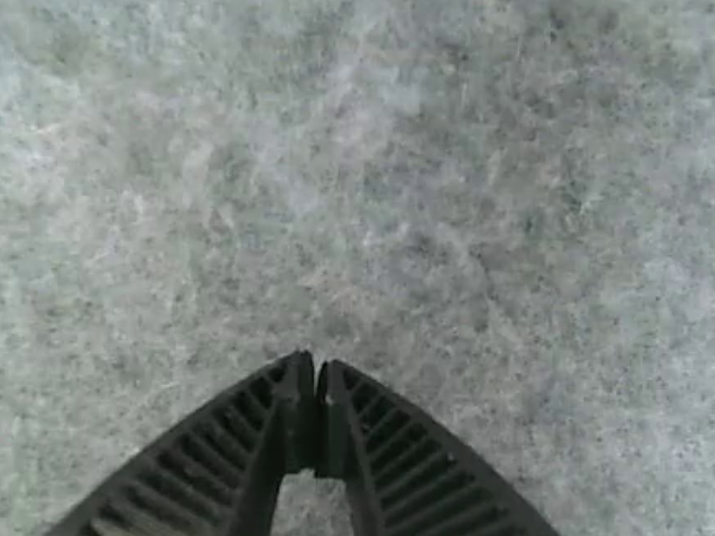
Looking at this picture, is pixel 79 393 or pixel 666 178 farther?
pixel 666 178

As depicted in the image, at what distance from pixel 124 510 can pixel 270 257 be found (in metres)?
0.054

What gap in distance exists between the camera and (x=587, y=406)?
144mm

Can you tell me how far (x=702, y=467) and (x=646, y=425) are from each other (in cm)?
1.5

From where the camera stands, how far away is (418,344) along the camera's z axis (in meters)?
0.137

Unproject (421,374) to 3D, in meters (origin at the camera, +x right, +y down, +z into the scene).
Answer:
(0.012, 0.020, 0.137)

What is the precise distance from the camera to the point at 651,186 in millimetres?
149

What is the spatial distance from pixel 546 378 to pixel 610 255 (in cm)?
2.8

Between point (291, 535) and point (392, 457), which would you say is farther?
point (291, 535)

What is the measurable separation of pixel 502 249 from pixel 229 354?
0.055 m

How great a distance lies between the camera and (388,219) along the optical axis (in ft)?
0.449

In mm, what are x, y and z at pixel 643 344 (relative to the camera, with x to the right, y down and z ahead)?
(57, 15, 147)

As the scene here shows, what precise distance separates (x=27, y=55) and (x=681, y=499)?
0.482ft

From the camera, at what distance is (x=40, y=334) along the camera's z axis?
12.4 centimetres

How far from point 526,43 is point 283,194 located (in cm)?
5.7

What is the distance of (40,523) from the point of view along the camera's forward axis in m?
0.123

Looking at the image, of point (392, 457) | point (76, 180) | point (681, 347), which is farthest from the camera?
point (681, 347)

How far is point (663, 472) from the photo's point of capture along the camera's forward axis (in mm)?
147

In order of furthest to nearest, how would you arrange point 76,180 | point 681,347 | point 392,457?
point 681,347 > point 76,180 > point 392,457

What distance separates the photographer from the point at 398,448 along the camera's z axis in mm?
107

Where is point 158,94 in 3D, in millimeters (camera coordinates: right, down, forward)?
(-35, -30, 129)

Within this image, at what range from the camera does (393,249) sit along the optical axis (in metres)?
0.137
